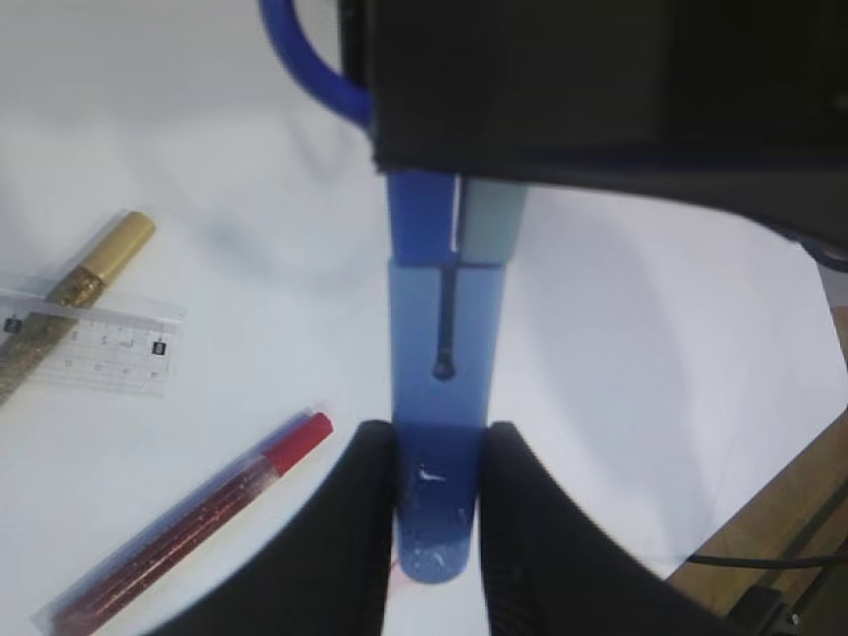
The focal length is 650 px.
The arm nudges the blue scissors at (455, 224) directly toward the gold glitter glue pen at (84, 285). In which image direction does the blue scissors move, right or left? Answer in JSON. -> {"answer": "left"}
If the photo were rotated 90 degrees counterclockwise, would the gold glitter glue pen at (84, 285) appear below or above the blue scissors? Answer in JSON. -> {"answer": "below"}
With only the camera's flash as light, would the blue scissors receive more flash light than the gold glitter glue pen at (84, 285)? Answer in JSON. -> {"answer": "yes"}
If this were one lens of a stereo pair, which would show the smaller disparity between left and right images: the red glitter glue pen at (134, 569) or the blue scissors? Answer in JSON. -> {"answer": "the red glitter glue pen"}
